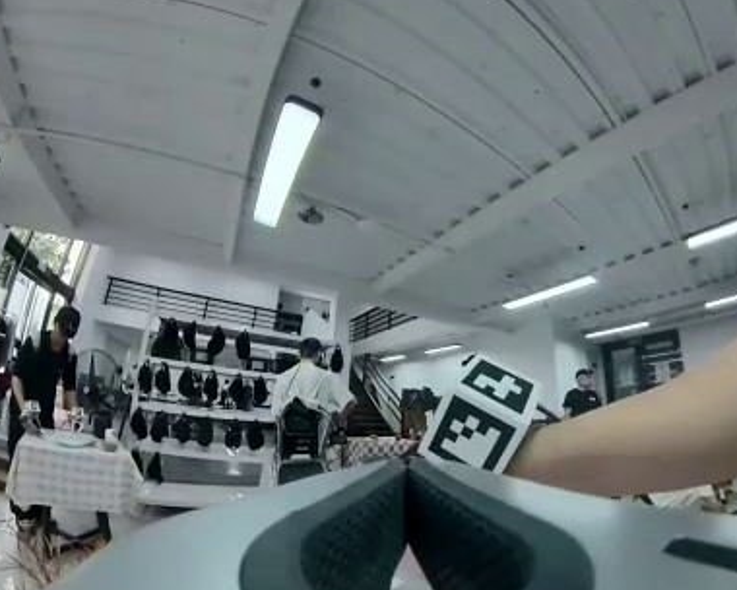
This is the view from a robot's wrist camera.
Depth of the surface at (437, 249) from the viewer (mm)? 2922 millimetres
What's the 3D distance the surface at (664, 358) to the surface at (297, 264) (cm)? 694.8 centimetres
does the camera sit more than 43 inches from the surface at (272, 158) Yes
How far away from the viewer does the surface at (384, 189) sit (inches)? 93.1 inches
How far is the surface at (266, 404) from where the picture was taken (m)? 2.706 metres
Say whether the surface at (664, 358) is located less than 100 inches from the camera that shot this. No
